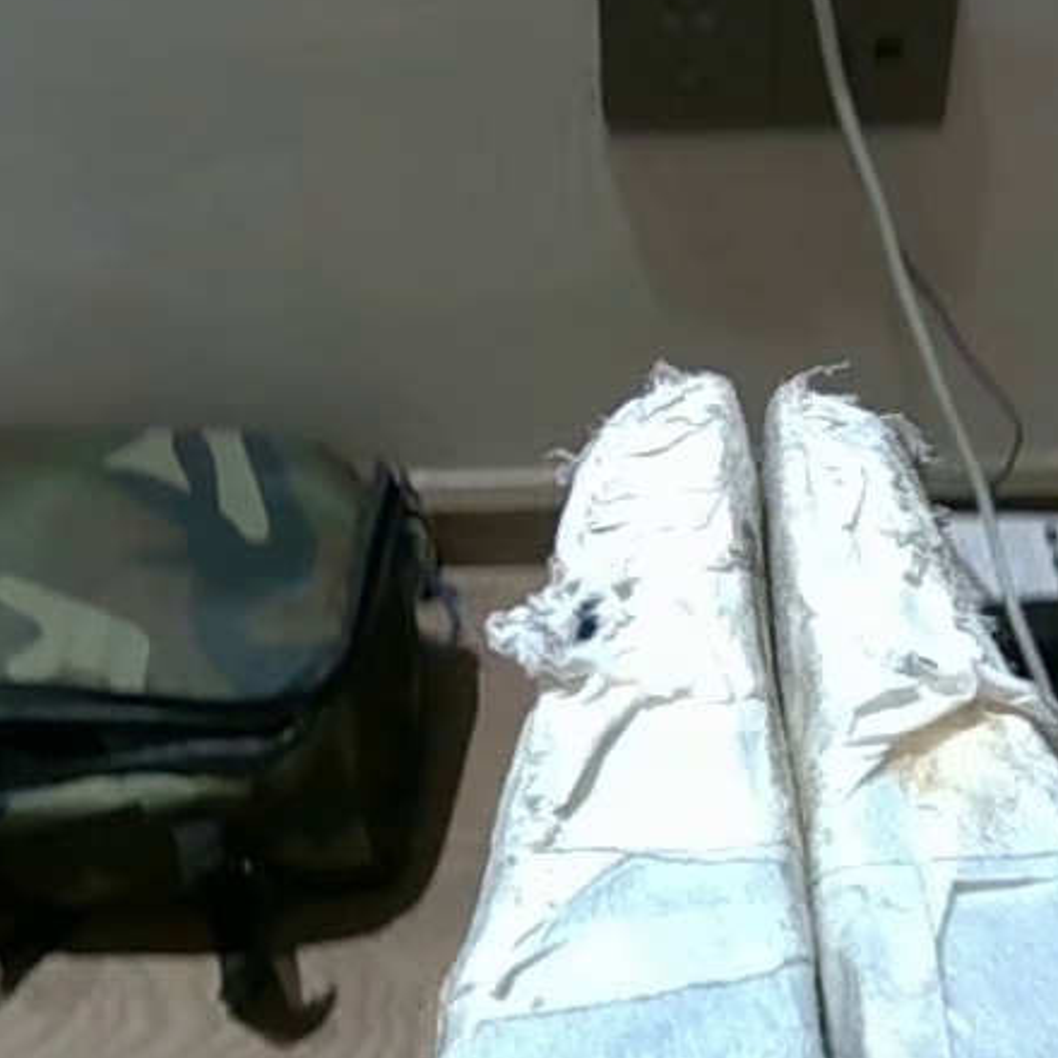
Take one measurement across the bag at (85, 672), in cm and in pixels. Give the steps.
True size ≈ 29.1 cm
Edges: (35, 960), (127, 432)
Size in the image = sqrt((127 - 35)^2 + (960 - 432)^2) = 536 px
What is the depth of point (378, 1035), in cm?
80.0
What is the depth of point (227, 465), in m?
0.839
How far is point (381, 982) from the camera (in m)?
0.820
